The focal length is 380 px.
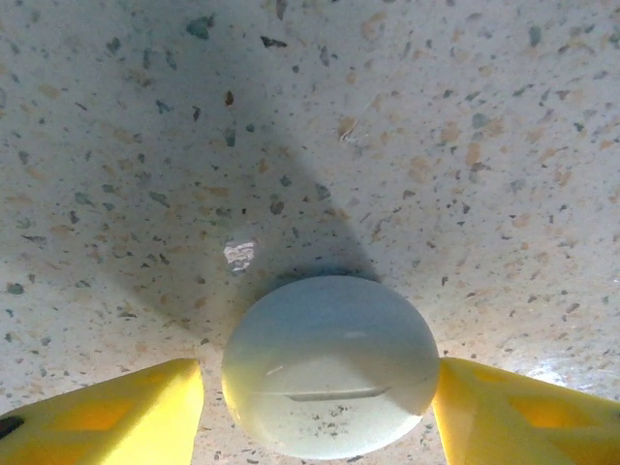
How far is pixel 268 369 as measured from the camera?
0.233 feet

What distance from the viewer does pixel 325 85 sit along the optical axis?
67mm

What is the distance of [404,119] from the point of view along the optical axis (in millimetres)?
71

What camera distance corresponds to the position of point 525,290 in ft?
0.307

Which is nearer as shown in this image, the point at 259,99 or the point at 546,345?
the point at 259,99

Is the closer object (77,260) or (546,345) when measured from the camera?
(77,260)

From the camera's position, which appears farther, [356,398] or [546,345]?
[546,345]

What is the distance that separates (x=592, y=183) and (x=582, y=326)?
0.143ft

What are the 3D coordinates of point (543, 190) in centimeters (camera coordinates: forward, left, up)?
(8.0, -5.0, 1.0)

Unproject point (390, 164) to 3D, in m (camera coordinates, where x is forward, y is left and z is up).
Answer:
(0.075, -0.016, 0.014)

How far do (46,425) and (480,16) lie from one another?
0.326ft

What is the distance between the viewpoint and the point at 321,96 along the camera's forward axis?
6.8 cm

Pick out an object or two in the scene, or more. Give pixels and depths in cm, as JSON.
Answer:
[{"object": "round pale charging case", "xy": [330, 362], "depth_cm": 7.0}]

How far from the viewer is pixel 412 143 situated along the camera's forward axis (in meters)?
0.074

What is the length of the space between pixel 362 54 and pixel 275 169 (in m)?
0.026

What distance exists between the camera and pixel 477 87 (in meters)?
0.069

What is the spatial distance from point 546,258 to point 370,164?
0.050 metres

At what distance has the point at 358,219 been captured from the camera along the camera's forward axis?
0.081 m
